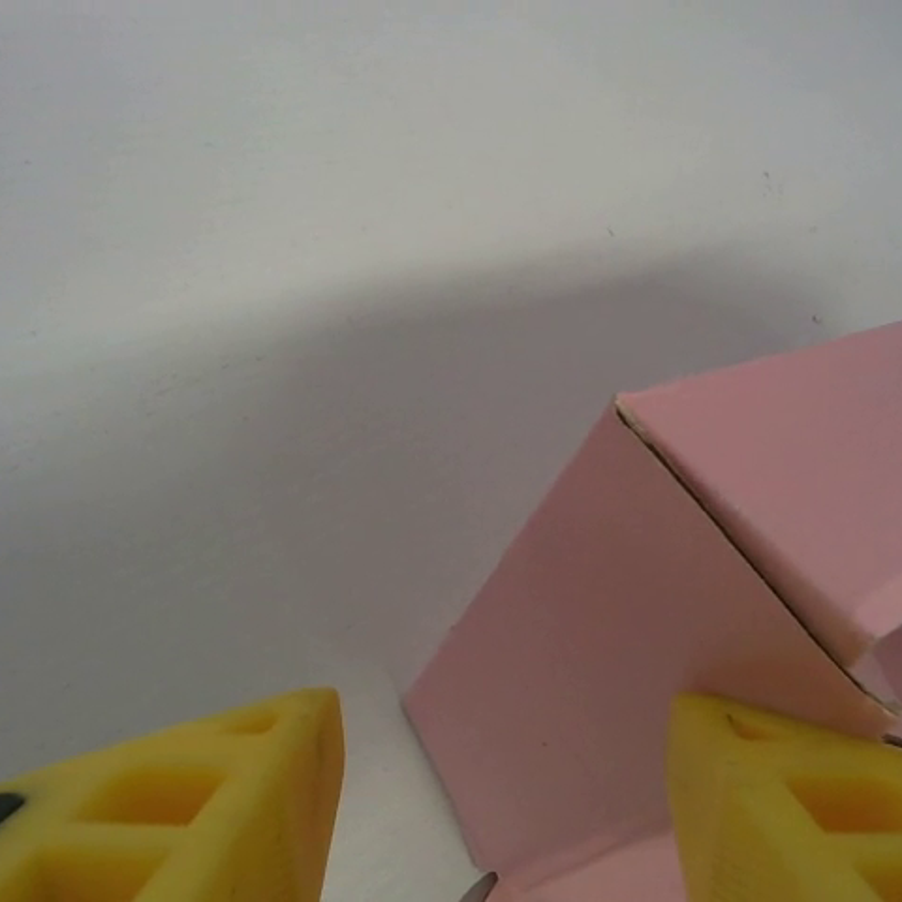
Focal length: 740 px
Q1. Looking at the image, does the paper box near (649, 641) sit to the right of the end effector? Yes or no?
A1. yes

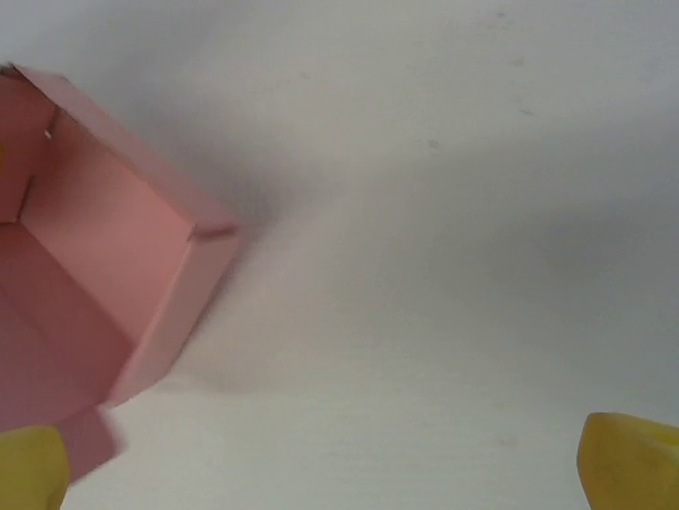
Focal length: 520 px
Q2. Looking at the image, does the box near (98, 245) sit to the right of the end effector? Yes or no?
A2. no

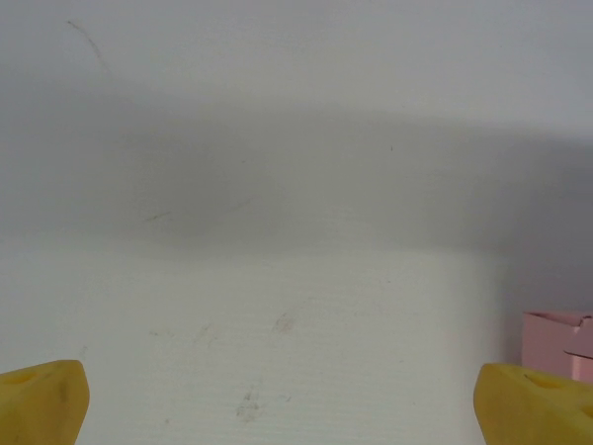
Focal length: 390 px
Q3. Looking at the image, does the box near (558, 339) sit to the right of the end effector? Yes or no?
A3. yes

